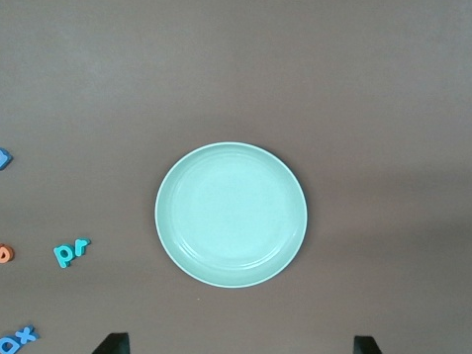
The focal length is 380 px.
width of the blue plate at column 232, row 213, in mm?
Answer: About 197 mm across.
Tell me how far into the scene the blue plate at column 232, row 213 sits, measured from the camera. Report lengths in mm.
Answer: Roughly 520 mm from the viewpoint.
